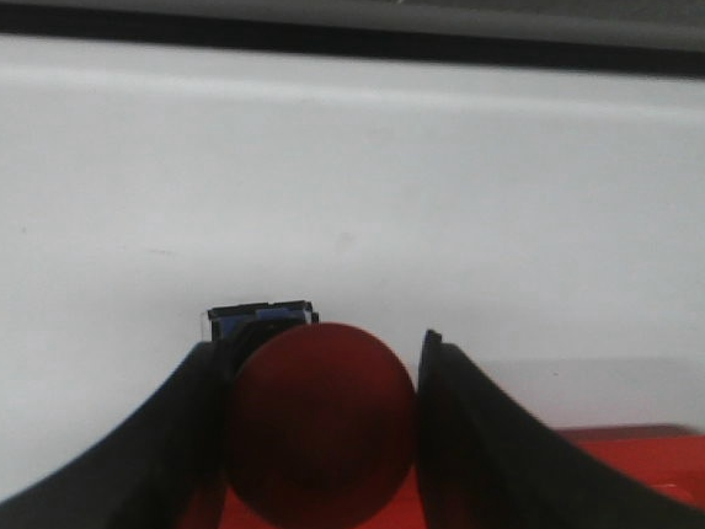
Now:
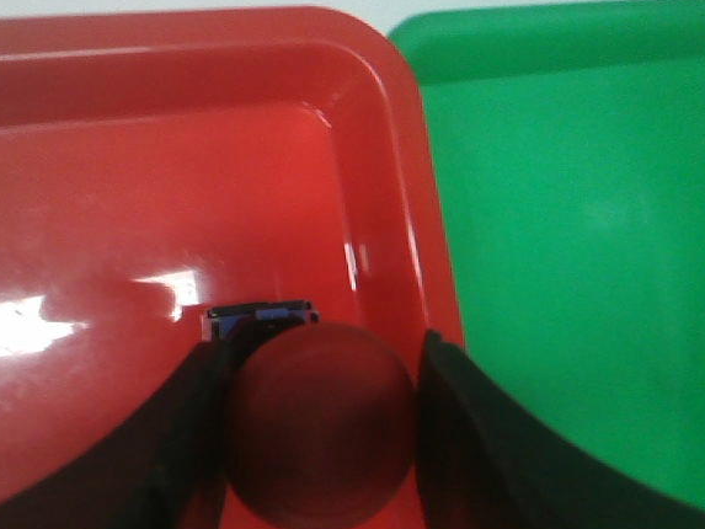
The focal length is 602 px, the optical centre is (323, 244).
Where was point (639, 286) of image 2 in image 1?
out of view
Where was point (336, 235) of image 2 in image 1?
out of view
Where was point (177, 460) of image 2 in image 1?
on the gripper
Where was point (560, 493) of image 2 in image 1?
on the gripper
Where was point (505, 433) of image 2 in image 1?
on the gripper
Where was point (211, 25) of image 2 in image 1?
[635, 457]
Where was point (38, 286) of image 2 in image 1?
out of view
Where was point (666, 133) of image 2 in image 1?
out of view
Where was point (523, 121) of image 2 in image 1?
out of view
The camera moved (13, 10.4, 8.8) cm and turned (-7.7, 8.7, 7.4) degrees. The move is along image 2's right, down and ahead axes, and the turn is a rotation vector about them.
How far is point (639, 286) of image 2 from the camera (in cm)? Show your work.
In image 1: out of view, so can't triangulate
Depth ≈ 26.3 cm
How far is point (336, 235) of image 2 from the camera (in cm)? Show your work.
In image 1: out of view, so can't triangulate
Depth ≈ 22.1 cm
